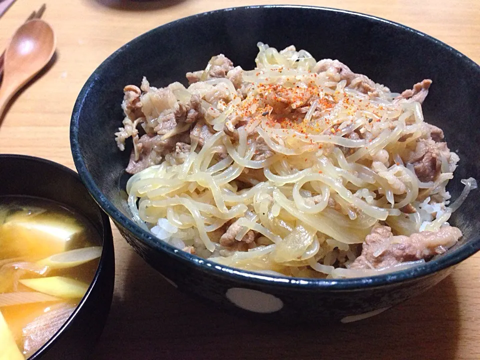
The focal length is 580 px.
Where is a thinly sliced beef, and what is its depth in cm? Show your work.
Position in the image: (403, 246)
Opposite edges: (351, 264), (461, 235)
Span in the image = sqrt((461 - 351)^2 + (264 - 235)^2) = 114 px
Real span ≈ 4.6 cm
Depth = focal length * real span / span in the image = 580 * 4.6 / 114 = 23.4 cm
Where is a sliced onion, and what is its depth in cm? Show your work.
Position in the image: (72, 258)
Opposite edges: (38, 264), (101, 251)
Span in the image = sqrt((101 - 38)^2 + (264 - 251)^2) = 64 px
Real span ≈ 2.8 cm
Depth = focal length * real span / span in the image = 580 * 2.8 / 64 = 25.4 cm
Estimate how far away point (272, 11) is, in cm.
32.7
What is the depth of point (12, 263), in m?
0.254
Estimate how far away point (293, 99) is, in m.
0.264
